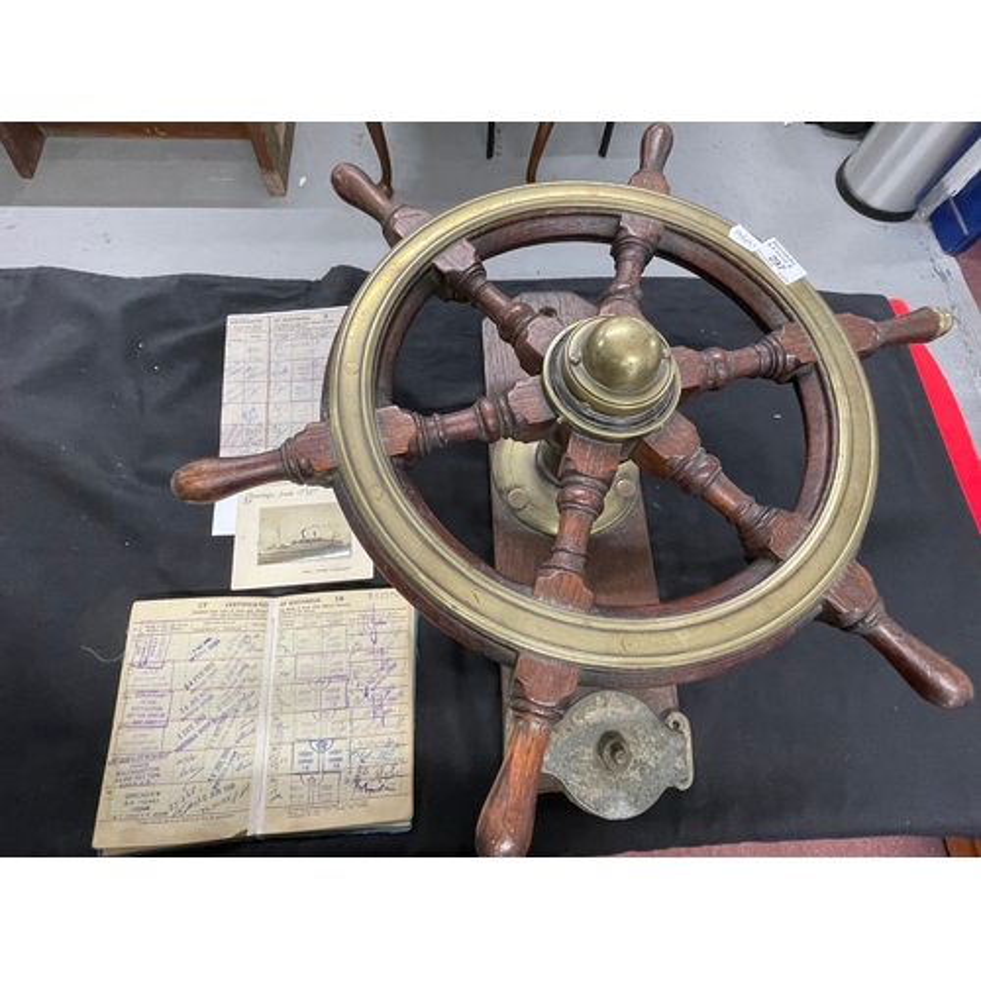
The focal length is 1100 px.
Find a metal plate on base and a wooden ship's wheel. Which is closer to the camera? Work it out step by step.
Metal plate on base: pixel (619, 754), depth: about 71.6 cm
Wooden ship's wheel: pixel (585, 477), depth: about 59.9 cm
Comparison: 59.9 < 71.6
Closer to the camera: wooden ship's wheel
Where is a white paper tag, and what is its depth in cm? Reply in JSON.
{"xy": [770, 254], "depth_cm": 66.3}
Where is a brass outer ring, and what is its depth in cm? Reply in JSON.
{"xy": [516, 605], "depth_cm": 56.9}
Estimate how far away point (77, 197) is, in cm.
116.4
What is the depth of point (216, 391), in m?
0.933
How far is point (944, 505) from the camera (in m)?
0.911
